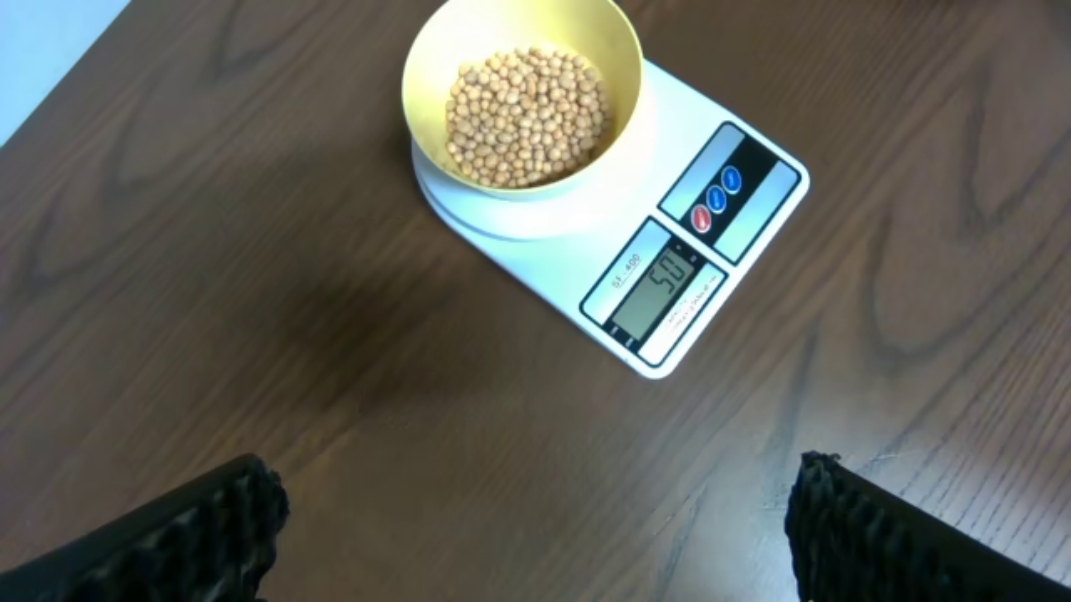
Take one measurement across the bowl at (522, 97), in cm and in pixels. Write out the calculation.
Real span ≈ 11.7 cm
Opposite edges: (404, 100), (638, 100)
Apparent span = 638 - 404 = 234 px
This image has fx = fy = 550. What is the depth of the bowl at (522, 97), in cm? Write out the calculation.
Depth = focal length × real span / apparent span = 550 × 11.7 / 234 = 27.5 cm
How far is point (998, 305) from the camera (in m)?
0.29
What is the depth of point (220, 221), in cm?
36.0
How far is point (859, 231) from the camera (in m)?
0.31
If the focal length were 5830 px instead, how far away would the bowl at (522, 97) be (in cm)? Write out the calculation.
Depth = focal length × real span / apparent span = 5830 × 11.7 / 234 = 291.5 cm
